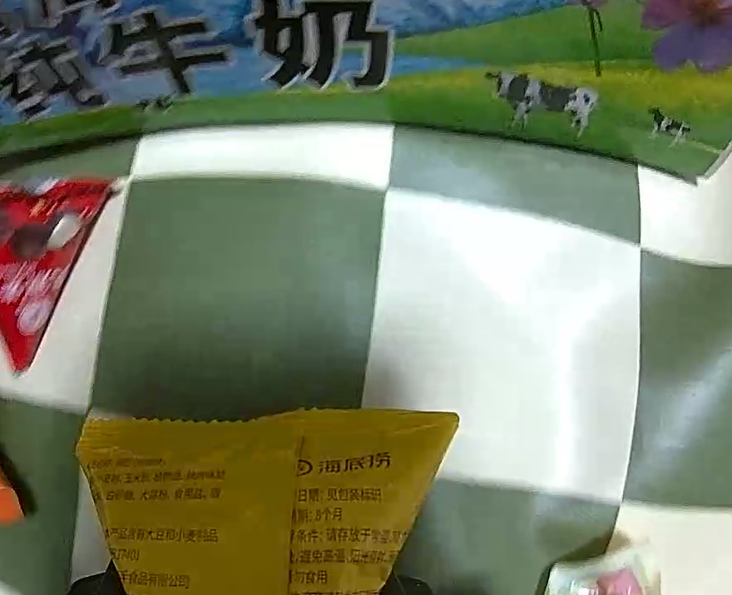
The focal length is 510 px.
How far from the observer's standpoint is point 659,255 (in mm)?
135

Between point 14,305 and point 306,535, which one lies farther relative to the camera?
point 14,305

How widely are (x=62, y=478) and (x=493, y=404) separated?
12.2cm

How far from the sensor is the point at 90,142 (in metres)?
0.15

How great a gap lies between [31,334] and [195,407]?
2.39 inches

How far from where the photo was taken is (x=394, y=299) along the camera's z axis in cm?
12.9

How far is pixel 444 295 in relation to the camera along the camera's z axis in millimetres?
129

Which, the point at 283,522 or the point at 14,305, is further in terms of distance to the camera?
the point at 14,305

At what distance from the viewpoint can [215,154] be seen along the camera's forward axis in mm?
143

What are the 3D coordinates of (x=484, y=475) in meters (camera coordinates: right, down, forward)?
(0.030, 0.042, 0.119)

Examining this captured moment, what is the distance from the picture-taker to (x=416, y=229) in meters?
0.13

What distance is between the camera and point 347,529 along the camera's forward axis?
76mm

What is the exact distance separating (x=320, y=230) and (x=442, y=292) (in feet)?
0.12

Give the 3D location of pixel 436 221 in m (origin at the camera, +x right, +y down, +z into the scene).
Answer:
(0.019, -0.020, 0.134)

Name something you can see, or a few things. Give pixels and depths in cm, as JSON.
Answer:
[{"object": "cloth", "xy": [461, 288], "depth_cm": 13.0}, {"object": "yellow snack packet", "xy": [261, 554], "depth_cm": 7.3}, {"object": "red triangular packet", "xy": [24, 259], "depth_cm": 13.5}]

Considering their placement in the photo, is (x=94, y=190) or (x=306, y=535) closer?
(x=306, y=535)

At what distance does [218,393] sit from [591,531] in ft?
0.35

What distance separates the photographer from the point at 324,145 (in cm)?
14.2
